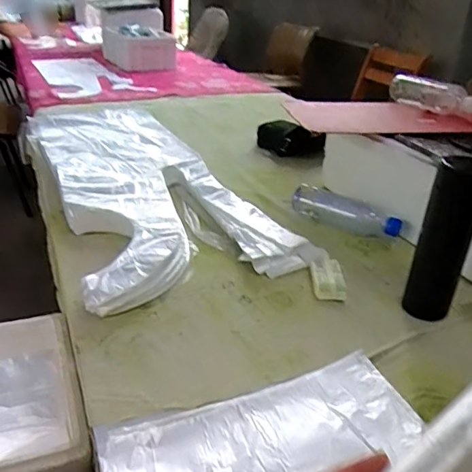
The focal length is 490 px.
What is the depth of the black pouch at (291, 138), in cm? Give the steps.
Endpoints: (257, 129), (323, 151)
Real span: about 18.6 cm
Apparent span = sqrt((323 - 257)^2 + (151 - 129)^2) = 70 px
Depth = focal length * real span / apparent span = 490 * 18.6 / 70 = 130.2 cm
